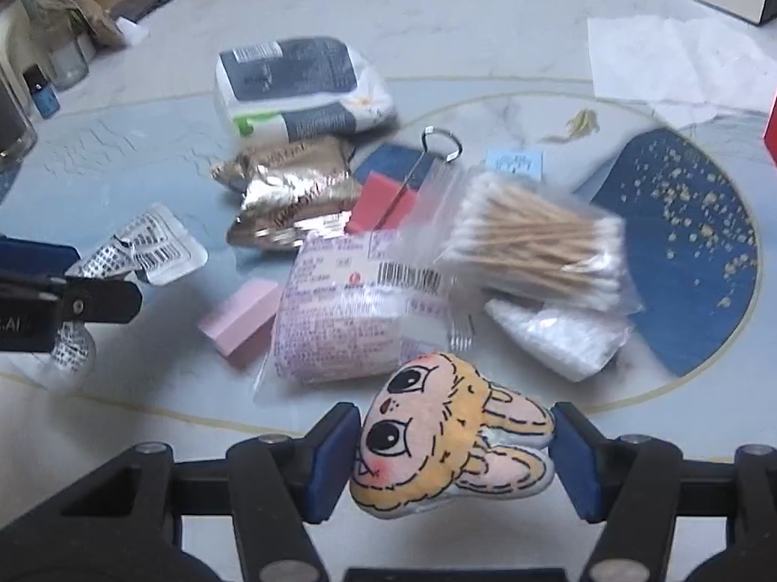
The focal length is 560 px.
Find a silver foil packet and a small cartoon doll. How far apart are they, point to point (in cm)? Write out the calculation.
Silver foil packet: at (299, 189), depth ≈ 28.8 cm
Small cartoon doll: at (441, 433), depth ≈ 13.1 cm
Gap in the image plane ≈ 11.7 cm
Depth gap = 28.8 − 13.1 = 15.7 cm
Straight-line distance = √(gap in the image plane² + depth gap²) = √(11.7² + 15.7²) = 19.6 cm
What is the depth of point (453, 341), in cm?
23.3
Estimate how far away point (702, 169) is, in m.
0.328
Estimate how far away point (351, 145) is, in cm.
35.8
